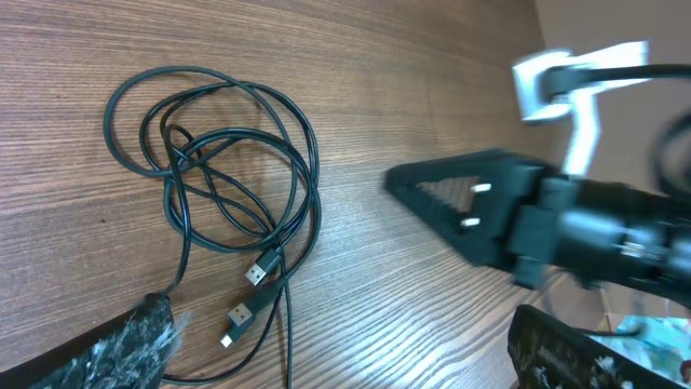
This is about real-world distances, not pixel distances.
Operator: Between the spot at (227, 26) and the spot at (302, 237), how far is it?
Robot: I'd say 187 millimetres.
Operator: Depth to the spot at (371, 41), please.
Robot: About 397 millimetres from the camera.
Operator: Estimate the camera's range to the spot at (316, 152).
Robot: It's roughly 319 millimetres from the lens.
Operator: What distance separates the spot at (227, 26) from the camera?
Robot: Roughly 288 millimetres from the viewpoint.
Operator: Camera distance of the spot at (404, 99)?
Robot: Close to 418 millimetres.
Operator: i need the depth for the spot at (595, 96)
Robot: I'd estimate 689 millimetres.
